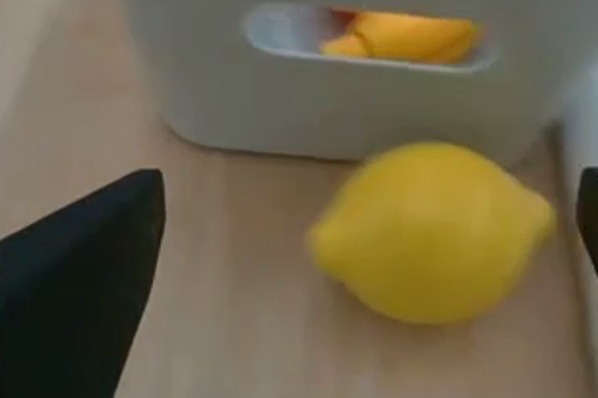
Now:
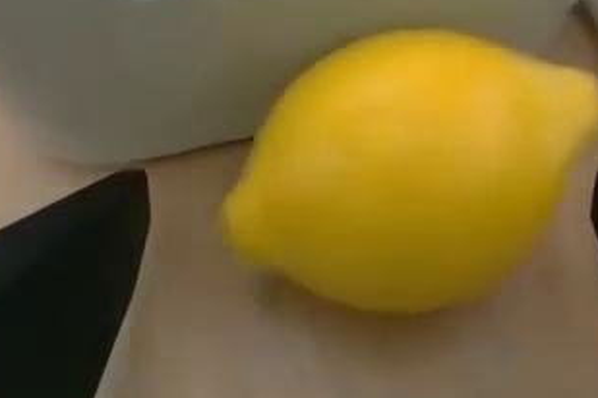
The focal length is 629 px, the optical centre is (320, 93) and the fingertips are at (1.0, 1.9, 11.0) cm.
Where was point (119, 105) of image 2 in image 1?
[231, 112]
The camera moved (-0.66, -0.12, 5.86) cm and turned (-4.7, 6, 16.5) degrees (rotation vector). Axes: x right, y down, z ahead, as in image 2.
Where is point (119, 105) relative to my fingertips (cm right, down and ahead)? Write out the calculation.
In image 1: (231, 112)
Lens distortion: small
With the camera's turn undone = (231, 112) rotated by (4.7, -6, -16.5) degrees = (165, 95)
Shift in x = 165 − 119 = 46 px
Pixels from centre = 165 − 320 = -155 px
Depth = (focal length × move right − pixels from centre × move ahead) / shift = (629 × (-0.66) − (-155) × 5.86) / 46 = (-415.14 − (-908.3)) / 46 = 493.16 / 46 = 10.7 cm
Right of the camera = (x − centre x) × depth / focal length = (119 − 320) × 10.7 / 629 = -3.4 cm
Down from the camera = (y − centre y) × depth / focal length = (105 − 93) × 10.7 / 629 = 0.2 cm
From the fingertips = (right, down, depth) − fingertips = (-3.4, 0.2, 10.7) − (1.0, 1.9, 11.0) = (-4.4, -1.7, -0.3) cm
If I closed now, would that point be between the fingertips? maybe
